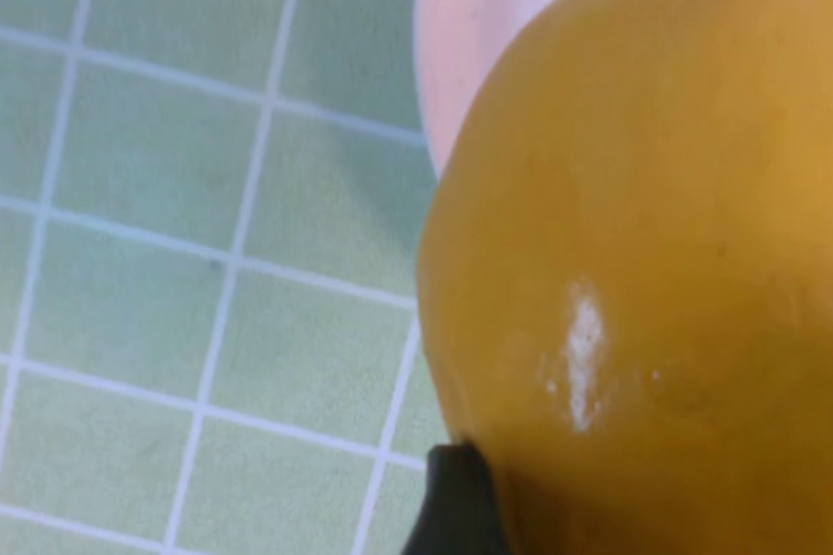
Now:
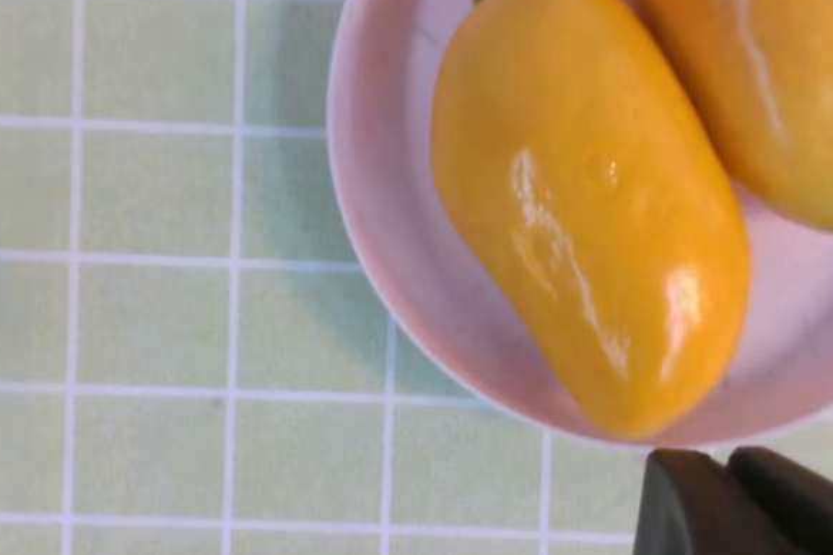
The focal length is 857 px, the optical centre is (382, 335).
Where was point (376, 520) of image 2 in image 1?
[374, 441]
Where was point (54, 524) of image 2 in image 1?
[0, 365]
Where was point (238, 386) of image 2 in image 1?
[244, 252]
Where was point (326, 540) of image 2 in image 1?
[312, 451]
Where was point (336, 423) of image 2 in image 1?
[351, 321]
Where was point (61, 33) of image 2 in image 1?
out of view
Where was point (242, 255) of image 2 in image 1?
[280, 92]
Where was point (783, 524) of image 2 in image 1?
on the gripper
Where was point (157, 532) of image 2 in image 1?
[118, 400]
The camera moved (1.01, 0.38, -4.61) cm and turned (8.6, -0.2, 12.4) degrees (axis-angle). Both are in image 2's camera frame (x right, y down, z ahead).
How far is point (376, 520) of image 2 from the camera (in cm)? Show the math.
Match in image 1: (374, 441)
Lens distortion: small
Without the rotation = (374, 441) rotated by (-8.6, 0.2, -12.4) degrees = (415, 573)
Parallax in y = 573 − 520 = 53 px
Pixels from centre = 573 − 335 = 238 px
Depth = (focal length × move down − pixels from centre × move ahead) ÷ parallax = (857 × 0.38 − 238 × (-4.61)) ÷ 53 = (325.66 − (-1097.18)) ÷ 53 = 1422.84 ÷ 53 = 26.8 cm
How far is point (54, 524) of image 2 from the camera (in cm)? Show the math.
Match in image 1: (0, 365)
Lens distortion: small
Without the rotation = (0, 365) rotated by (-8.6, 0.2, -12.4) degrees = (24, 578)
Parallax in y = 578 − 524 = 54 px
Pixels from centre = 578 − 335 = 243 px
Depth = (focal length × move down − pixels from centre × move ahead) ÷ parallax = (857 × 0.38 − 243 × (-4.61)) ÷ 54 = (325.66 − (-1120.23)) ÷ 54 = 1445.89 ÷ 54 = 26.8 cm
